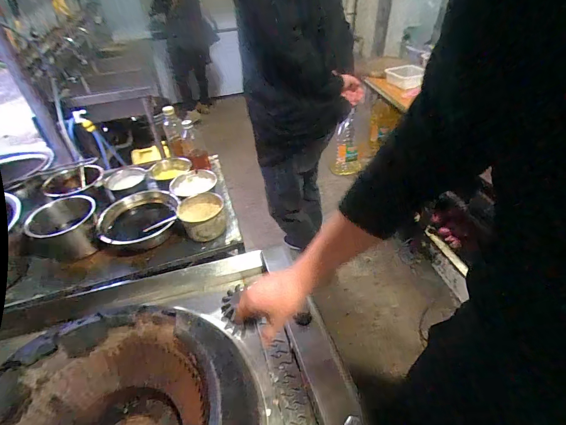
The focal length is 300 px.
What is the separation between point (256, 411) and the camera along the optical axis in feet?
1.86

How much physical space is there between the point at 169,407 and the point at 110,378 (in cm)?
13.5

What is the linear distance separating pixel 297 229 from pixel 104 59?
1.74 metres

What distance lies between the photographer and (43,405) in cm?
54.2

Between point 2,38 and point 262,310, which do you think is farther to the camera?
point 2,38

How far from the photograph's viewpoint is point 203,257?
772 millimetres

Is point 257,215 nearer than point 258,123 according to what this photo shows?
No

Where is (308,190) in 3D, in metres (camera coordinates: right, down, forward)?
(0.110, -0.096, 1.334)

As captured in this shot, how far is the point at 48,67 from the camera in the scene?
5.117 ft

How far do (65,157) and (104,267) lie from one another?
48.69 inches

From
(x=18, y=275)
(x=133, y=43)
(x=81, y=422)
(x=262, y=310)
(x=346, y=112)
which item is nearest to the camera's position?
(x=262, y=310)

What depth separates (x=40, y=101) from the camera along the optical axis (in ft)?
4.88

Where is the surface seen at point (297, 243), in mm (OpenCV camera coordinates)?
(77, 165, 1628)

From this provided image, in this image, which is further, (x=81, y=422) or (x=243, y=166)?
(x=243, y=166)

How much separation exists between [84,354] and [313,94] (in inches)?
36.51

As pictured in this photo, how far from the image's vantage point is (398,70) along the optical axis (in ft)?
5.58

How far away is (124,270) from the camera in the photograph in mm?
748

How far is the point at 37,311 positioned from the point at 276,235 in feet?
4.13

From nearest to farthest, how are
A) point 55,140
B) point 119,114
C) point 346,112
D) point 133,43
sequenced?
point 346,112 < point 55,140 < point 119,114 < point 133,43

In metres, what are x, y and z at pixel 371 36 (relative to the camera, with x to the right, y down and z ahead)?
(0.700, -1.389, 2.405)

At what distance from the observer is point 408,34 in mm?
2351

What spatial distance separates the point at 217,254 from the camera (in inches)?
30.65

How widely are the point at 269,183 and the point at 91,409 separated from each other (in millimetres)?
896
